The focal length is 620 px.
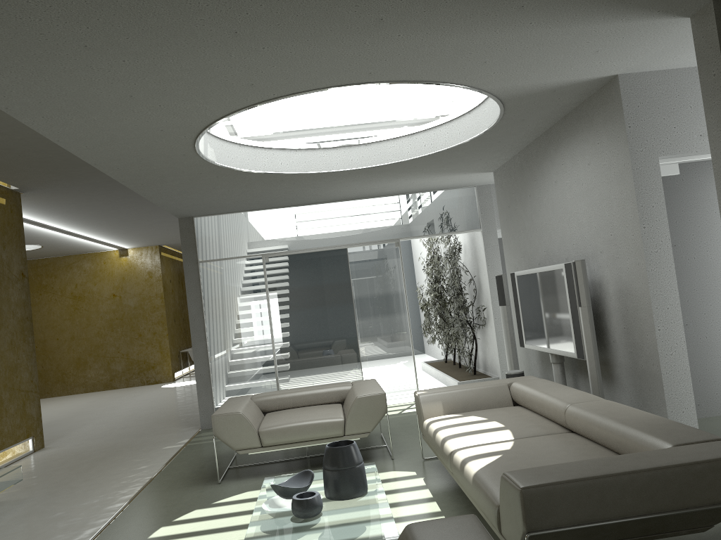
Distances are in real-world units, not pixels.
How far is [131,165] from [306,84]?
2.10m

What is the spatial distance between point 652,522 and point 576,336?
2.59 m

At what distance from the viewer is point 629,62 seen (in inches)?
161

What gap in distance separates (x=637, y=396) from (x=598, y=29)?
2.62 meters

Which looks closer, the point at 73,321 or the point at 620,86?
the point at 620,86

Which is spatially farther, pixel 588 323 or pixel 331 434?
pixel 331 434

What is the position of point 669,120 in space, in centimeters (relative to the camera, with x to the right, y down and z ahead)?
(213, -103, 430)

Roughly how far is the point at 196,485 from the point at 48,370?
11213 millimetres

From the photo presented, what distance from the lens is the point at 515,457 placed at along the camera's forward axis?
11.0 ft

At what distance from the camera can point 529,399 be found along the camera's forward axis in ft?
14.7

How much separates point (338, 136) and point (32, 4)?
370cm

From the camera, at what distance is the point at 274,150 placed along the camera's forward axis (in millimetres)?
6050

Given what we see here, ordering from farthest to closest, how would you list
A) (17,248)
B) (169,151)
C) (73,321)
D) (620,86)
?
(73,321), (17,248), (169,151), (620,86)

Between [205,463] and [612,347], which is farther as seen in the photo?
[205,463]

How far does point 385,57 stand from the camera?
11.5 feet

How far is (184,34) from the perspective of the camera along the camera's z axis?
2.93 m

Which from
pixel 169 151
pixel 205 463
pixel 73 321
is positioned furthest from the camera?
pixel 73 321

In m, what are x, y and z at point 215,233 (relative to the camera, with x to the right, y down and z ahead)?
(-1.86, -0.47, 8.02)

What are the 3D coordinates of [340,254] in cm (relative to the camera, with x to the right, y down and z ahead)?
(-26, -20, 806)

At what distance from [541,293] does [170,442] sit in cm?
454

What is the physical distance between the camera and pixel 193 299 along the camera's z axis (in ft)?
26.1

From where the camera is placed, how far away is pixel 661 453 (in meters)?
2.60

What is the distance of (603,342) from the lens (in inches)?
197
